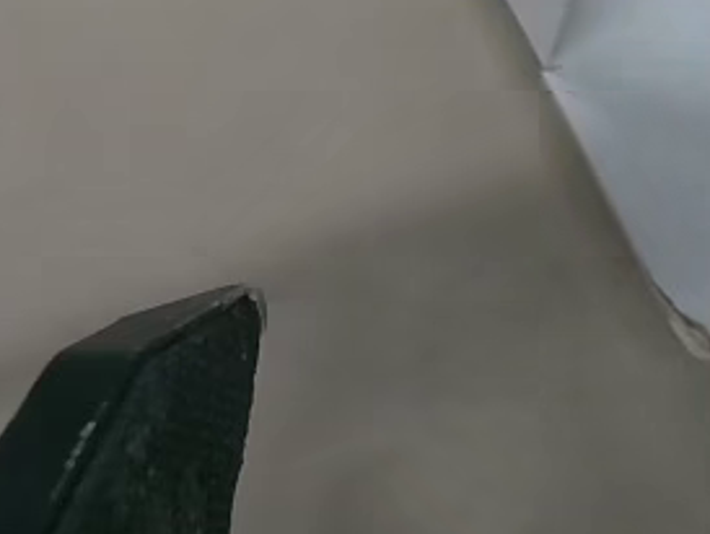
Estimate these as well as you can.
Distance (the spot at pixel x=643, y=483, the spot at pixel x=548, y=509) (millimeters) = 12
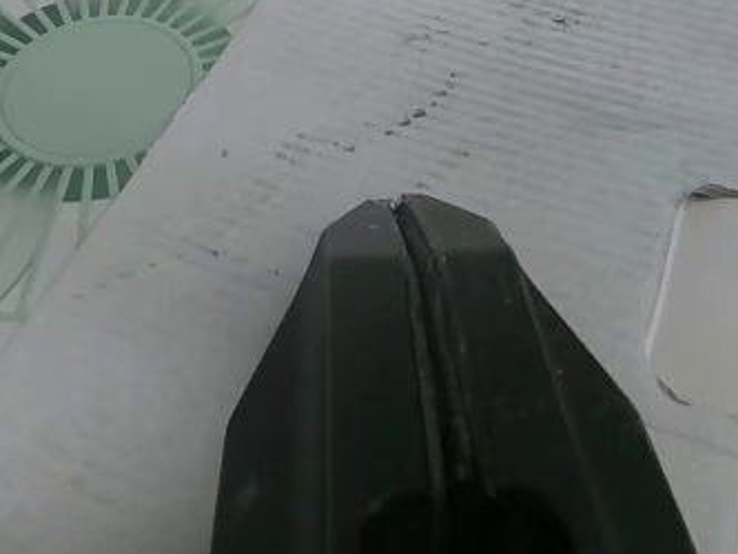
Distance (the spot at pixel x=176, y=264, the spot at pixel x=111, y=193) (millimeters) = 15
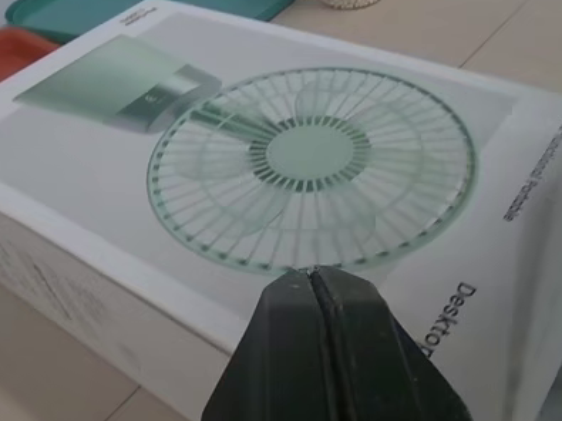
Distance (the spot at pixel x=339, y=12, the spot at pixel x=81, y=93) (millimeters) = 282
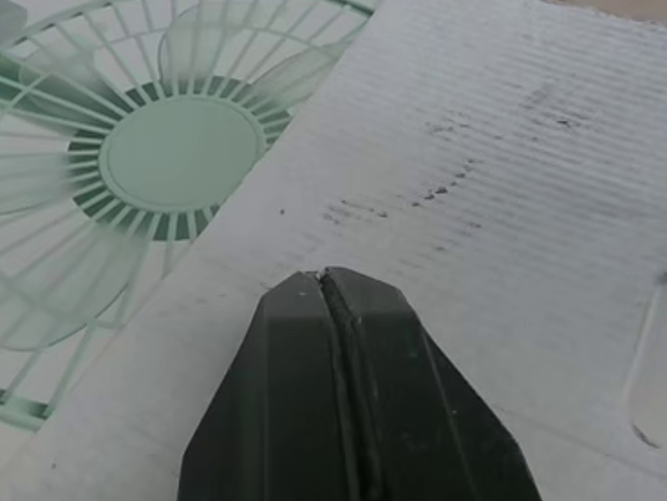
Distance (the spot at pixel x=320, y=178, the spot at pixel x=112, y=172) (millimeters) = 37
